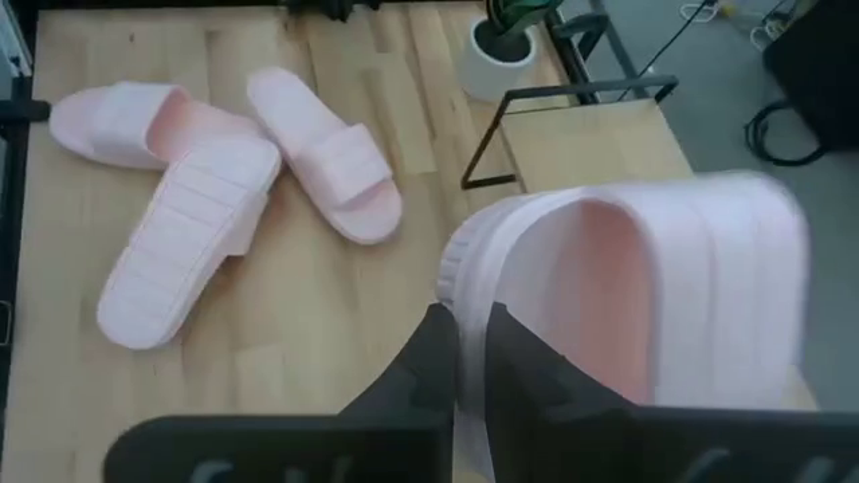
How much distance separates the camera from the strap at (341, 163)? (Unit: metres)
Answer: Depth: 0.476 m.
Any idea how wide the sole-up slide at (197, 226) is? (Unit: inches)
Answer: About 3.5 in, judging by the image.
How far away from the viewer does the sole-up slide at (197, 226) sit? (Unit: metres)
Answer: Its depth is about 0.434 m.
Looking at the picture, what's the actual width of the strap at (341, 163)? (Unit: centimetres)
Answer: Just about 9.0 cm.
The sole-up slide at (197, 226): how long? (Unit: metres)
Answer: Somewhere around 0.242 m.
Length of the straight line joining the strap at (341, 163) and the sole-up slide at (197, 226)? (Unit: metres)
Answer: Looks like 0.159 m.
